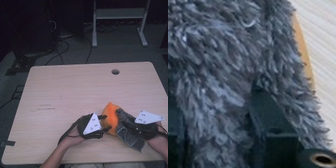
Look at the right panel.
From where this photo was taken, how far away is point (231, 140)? ~81 mm.
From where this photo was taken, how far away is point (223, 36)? ~85 mm.
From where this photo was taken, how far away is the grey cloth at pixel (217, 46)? ~84 mm.
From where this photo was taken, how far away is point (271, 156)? ~75 mm.
